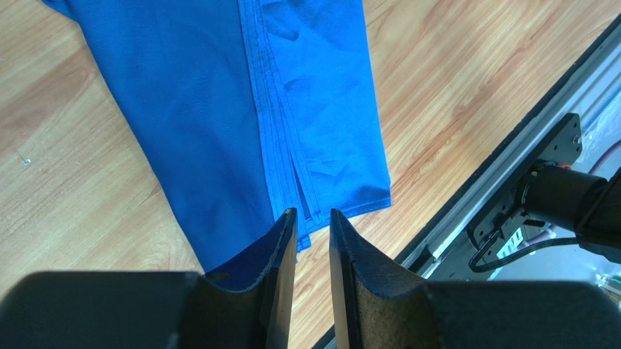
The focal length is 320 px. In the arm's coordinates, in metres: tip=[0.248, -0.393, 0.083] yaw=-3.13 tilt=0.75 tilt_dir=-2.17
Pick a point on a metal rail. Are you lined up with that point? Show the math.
Metal rail: at (510, 146)
Spot straight below the gripper: (264, 179)
Error right in the image ≈ 0.280 m
Error up in the image ≈ -0.001 m
Image right, in the arm's axes = (cos(yaw), sin(yaw)) = (cos(-3.13), sin(-3.13)) = (-1.000, -0.012)
Image up, in the arm's axes = (-sin(yaw), cos(yaw)) = (0.012, -1.000)
Move = error right × image right + error up × image up = 0.280 × (-1.000, -0.012) + (-0.001) × (0.012, -1.000) = (-0.280, -0.002) m
Goal = tip + move = (0.248, -0.393) + (-0.280, -0.002) = (-0.032, -0.395) m
Distance to move = √((-0.280)² + (-0.002)²) = 0.280 m
Lined up (within 0.02 m)? 0.280 ≥ 0.02, so no
